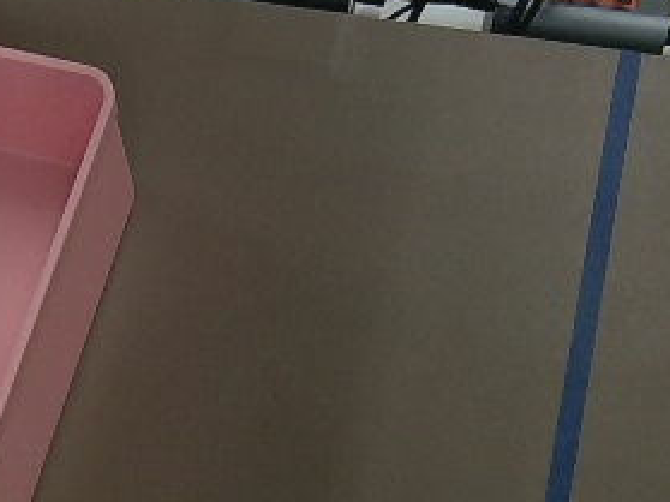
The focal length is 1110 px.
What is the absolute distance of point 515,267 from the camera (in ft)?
1.700

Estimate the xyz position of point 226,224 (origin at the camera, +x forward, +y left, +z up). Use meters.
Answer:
(0.528, 0.052, 0.013)

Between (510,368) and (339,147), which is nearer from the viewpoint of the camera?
(510,368)

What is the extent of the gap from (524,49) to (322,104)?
100mm

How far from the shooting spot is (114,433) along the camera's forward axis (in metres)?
0.497

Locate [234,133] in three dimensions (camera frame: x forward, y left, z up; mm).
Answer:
(542, 49, 58)

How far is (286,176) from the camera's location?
0.535 metres

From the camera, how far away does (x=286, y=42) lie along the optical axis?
55.7 cm

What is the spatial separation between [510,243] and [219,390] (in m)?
0.149

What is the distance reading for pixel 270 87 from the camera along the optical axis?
1.803ft

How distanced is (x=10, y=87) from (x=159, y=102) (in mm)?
94

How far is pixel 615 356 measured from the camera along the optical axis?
1.655 feet

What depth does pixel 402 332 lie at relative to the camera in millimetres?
510

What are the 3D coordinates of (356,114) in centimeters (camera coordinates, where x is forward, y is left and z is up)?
(54.4, -1.0, 6.6)

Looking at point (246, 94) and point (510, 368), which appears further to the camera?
point (246, 94)

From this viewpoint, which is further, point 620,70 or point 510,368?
point 620,70

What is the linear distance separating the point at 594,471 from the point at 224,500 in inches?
6.27

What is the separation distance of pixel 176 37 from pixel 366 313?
0.567 feet

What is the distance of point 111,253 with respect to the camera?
1.690 feet

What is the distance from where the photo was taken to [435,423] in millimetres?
497

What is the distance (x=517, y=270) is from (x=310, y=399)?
11.1 centimetres
